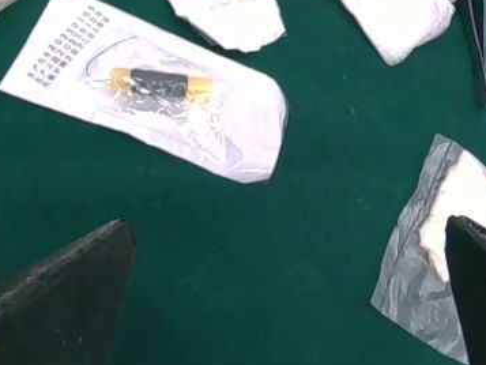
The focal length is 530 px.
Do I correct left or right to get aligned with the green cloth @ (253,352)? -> Left.
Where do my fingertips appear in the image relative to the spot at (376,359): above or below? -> Above.
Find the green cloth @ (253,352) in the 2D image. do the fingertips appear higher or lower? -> Higher.
